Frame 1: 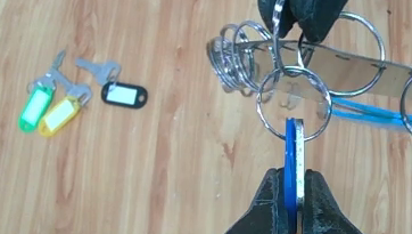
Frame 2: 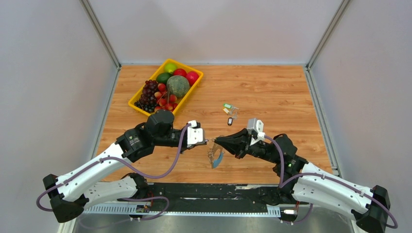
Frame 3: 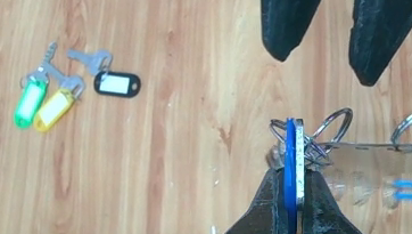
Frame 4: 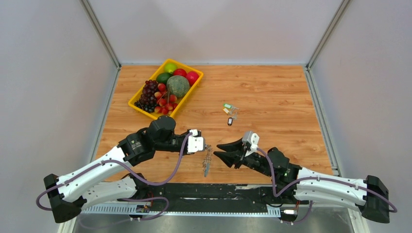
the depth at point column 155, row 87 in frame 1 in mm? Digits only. 471
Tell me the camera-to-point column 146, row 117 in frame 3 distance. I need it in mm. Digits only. 444
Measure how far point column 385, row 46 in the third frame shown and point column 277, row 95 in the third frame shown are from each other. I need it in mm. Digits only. 260
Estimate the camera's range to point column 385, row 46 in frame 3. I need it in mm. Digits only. 134
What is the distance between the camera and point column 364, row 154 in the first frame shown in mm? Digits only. 378
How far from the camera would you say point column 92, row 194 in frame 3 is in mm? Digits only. 449
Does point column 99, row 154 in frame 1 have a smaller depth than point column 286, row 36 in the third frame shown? No.
